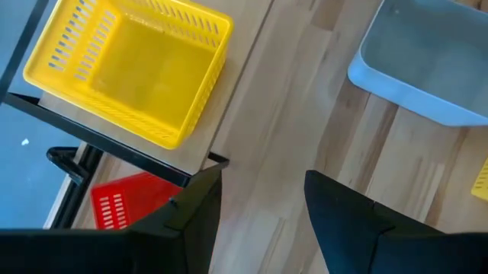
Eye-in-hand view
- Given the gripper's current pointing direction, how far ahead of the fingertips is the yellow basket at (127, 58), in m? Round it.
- Roughly 0.17 m.
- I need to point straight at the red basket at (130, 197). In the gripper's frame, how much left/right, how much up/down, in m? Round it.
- Left by 0.20 m, down by 0.17 m.
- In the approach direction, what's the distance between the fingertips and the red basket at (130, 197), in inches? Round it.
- Roughly 10 in.
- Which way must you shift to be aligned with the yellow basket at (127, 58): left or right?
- Left.
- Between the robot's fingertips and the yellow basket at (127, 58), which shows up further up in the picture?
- The yellow basket at (127, 58).
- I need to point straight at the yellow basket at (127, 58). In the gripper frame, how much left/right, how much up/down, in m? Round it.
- Left by 0.13 m, up by 0.05 m.
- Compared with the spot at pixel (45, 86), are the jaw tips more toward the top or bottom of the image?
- Bottom.
